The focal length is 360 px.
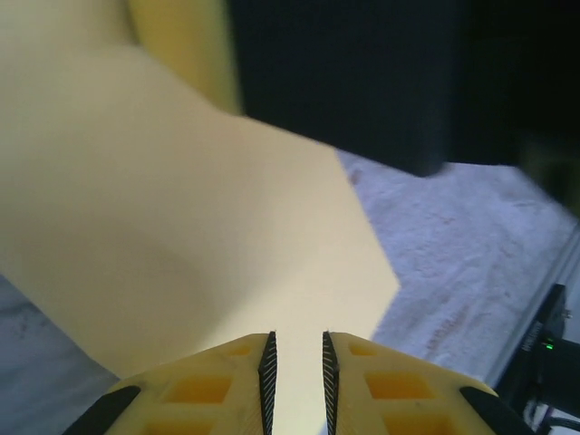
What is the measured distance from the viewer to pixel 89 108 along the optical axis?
0.249 ft

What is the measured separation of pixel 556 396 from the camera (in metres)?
0.306

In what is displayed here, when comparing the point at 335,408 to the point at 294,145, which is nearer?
the point at 335,408

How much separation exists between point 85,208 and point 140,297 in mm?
25

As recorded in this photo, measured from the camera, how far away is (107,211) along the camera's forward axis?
8.0 cm

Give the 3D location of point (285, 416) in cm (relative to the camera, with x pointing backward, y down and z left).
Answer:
(-12.7, 7.1, 0.3)

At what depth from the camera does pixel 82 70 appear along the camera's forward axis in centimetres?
7.4

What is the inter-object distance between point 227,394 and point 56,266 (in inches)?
1.82

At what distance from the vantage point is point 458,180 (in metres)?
0.199

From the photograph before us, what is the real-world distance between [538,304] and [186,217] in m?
0.386

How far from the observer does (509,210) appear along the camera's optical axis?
263 millimetres

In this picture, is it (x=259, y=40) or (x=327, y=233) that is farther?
(x=327, y=233)

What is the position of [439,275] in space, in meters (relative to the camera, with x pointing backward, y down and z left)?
(-0.197, 0.032, -0.081)

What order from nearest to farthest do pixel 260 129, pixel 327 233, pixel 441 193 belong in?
pixel 260 129, pixel 327 233, pixel 441 193

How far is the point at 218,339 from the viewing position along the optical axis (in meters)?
0.104

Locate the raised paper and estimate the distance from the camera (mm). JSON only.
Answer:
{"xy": [181, 227], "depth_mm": 93}

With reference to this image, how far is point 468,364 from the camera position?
9.52 inches

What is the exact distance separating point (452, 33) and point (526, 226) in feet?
1.001
